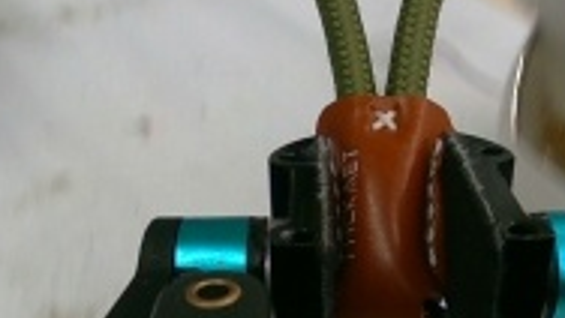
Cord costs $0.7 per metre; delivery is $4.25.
Input: Which is at less depth: the point at (383, 208) or point (524, 247)?
Output: Point (524, 247)
Input: Compute the depth of point (284, 52) in camera coordinates. Measure in m. No need to be exact.
Output: ~0.38 metres
Input: distance point (55, 37) and the point at (383, 208)
Measure in m. No need to be exact.
Output: ~0.32 metres
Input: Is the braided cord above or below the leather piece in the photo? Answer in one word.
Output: Above
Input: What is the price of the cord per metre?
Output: $0.7 per metre
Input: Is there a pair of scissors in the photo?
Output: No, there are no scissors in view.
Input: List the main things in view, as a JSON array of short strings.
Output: ["green braided cord", "brown leather piece with white stitching", "black gripper jaws", "shiny teal gripper parts"]
